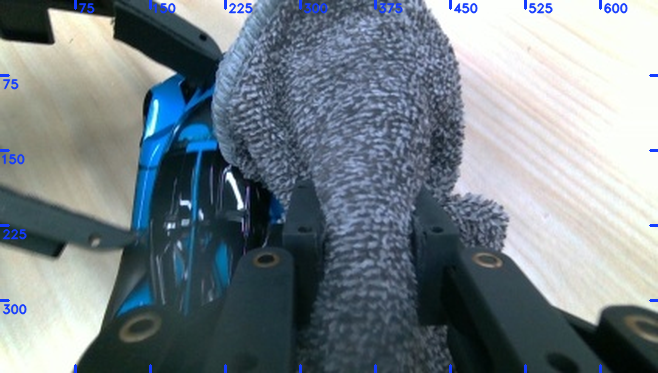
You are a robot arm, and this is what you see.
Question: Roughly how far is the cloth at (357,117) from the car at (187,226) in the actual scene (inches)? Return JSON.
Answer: {"value_in": 2.7}

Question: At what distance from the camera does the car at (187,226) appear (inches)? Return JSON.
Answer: {"value_in": 4.3}

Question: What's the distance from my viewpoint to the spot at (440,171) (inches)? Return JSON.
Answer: {"value_in": 3.8}

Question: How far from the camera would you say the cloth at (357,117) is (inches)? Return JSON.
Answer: {"value_in": 3.1}

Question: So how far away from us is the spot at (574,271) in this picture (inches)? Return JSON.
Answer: {"value_in": 5.0}

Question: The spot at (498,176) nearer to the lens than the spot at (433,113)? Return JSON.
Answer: {"value": false}

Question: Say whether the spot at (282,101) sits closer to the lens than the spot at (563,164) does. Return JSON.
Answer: {"value": true}

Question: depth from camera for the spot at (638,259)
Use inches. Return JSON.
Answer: {"value_in": 4.9}

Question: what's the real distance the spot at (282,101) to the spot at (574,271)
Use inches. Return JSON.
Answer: {"value_in": 4.9}

